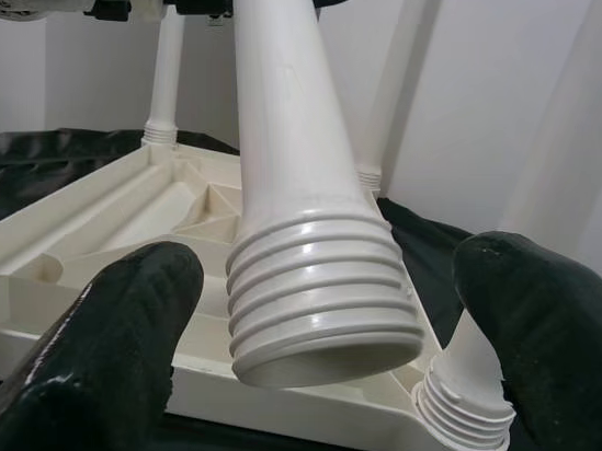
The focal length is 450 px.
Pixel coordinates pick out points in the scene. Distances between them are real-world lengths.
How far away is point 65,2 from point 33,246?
0.698 ft

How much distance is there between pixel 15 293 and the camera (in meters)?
0.264

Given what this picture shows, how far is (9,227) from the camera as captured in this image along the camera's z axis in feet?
1.055

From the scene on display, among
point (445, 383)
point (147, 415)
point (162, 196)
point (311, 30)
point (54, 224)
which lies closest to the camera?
point (147, 415)

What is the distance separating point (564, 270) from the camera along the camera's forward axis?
0.240 ft

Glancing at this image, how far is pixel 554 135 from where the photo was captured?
0.198 m

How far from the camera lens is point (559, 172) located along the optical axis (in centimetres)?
20.0

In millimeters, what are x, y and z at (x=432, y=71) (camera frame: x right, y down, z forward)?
(186, -218, 624)

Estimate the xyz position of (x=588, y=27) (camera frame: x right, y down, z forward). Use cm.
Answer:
(12.1, -8.3, 18.6)

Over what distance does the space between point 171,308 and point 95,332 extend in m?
0.019

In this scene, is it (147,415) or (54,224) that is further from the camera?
(54,224)

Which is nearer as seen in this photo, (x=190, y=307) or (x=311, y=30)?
(x=190, y=307)

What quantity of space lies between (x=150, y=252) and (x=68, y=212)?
1.173ft

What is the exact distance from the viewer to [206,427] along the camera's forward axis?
24.0 cm

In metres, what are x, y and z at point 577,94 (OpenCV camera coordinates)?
(0.118, -0.056, 0.190)

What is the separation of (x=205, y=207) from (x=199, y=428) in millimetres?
320

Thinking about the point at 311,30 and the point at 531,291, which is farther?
the point at 311,30

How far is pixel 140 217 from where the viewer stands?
0.450 meters

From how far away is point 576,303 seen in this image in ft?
0.224

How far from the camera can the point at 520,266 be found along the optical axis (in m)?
0.081

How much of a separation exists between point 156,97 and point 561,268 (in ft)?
2.125

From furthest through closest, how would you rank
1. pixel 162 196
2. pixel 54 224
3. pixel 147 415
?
pixel 162 196, pixel 54 224, pixel 147 415

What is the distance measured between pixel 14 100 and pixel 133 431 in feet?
3.036
